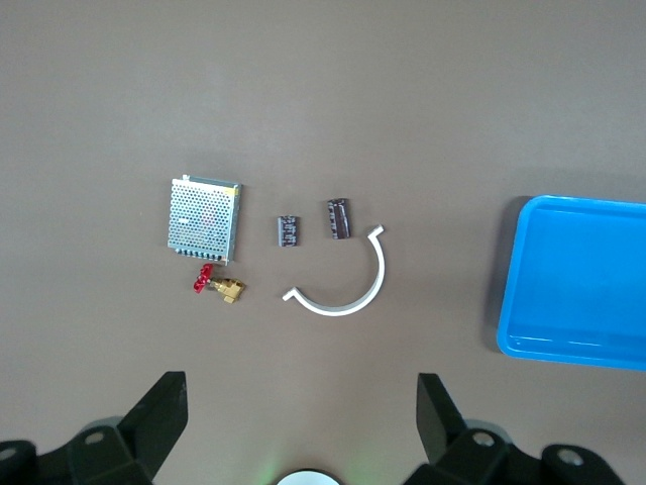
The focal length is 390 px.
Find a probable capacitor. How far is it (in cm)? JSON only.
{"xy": [337, 206], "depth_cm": 61.0}
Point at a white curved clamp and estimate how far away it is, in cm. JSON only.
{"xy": [348, 308], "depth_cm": 64.3}
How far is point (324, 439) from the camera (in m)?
0.714
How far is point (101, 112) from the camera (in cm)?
62.5
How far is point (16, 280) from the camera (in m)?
0.688
